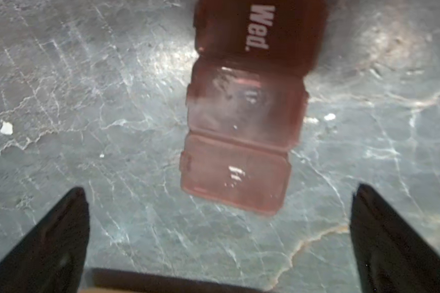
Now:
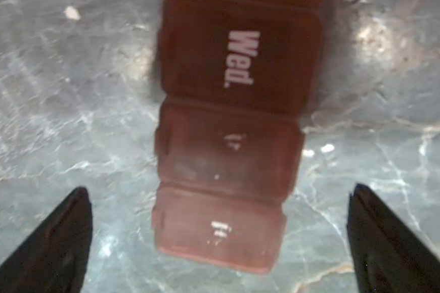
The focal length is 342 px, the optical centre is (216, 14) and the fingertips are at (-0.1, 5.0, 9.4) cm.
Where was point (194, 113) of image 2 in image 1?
[219, 71]
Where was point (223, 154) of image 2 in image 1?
[241, 107]
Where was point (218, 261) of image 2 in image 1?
[232, 203]
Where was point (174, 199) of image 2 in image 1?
[199, 145]
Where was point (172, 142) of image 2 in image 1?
[200, 95]
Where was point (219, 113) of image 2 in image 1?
[240, 70]
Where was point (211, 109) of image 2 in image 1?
[234, 66]
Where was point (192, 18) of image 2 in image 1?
out of view
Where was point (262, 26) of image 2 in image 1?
[278, 1]
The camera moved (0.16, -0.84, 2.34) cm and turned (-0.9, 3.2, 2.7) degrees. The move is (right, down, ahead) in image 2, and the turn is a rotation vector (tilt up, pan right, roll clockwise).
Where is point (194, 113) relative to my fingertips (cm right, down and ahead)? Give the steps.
In image 1: (219, 71)
Lens distortion: small
Corrected for the turn = (219, 71) rotated by (0.9, -3.2, -2.7) degrees = (202, 66)
Disparity in y = 66 − 113 = -47 px
Pixels from centre = 66 − 14 = 52 px
Depth = (focal length × move down − pixels from centre × move ahead) ÷ disparity = (342 × (-0.84) − 52 × 2.34) ÷ (-47) = (-287.28 − 121.68) ÷ (-47) = -408.96 ÷ (-47) = 8.7 cm
Right of the camera = (x − centre x) × depth ÷ focal length = (194 − 216) × 8.7 ÷ 342 = -0.6 cm
Down from the camera = (y − centre y) × depth ÷ focal length = (113 − 14) × 8.7 ÷ 342 = 2.5 cm
From the fingertips = (right, down, depth) − fingertips = (-0.6, 2.5, 8.7) − (-0.1, 5.0, 9.4) = (-0.5, -2.5, -0.7) cm
If I closed now, would that point be between the fingertips? no
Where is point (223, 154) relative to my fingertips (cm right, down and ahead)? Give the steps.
In image 1: (241, 107)
Lens distortion: small
Corrected for the turn = (241, 107) rotated by (0.9, -3.2, -2.7) degrees = (226, 100)
Disparity in y = 100 − 154 = -54 px
Pixels from centre = 100 − 14 = 86 px
Depth = (focal length × move down − pixels from centre × move ahead) ÷ disparity = (342 × (-0.84) − 86 × 2.34) ÷ (-54) = (-287.28 − 201.24) ÷ (-54) = -488.52 ÷ (-54) = 9.0 cm
Right of the camera ≈ 0.2 cm
Down from the camera ≈ 3.5 cm
From the fingertips = (right, down, depth) − fingertips = (0.2, 3.5, 9.0) − (-0.1, 5.0, 9.4) = (0.3, -1.5, -0.4) cm
If I closed now, would that point be between the fingertips? maybe
